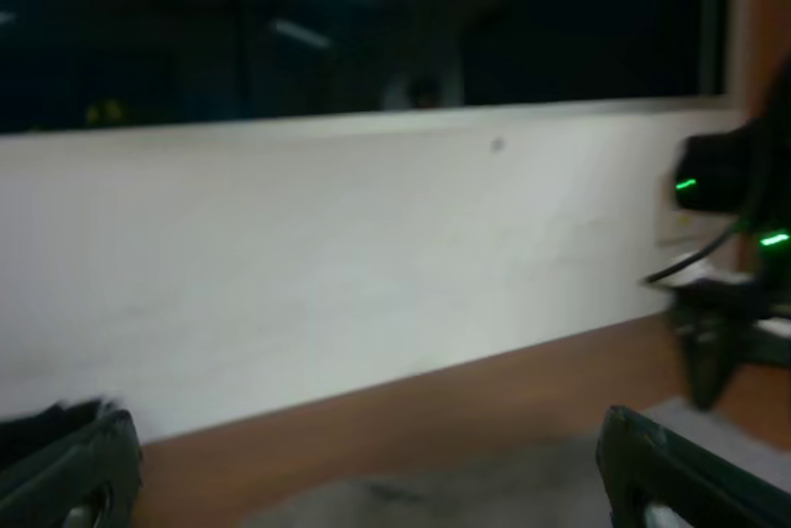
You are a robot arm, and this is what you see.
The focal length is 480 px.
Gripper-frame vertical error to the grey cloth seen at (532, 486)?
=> down by 318 millimetres
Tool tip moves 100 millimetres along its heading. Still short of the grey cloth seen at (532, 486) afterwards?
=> yes
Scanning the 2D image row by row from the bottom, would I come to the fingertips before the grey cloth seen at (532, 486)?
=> no
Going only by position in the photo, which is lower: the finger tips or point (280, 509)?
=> point (280, 509)
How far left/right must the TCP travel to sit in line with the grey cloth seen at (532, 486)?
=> right by 154 millimetres
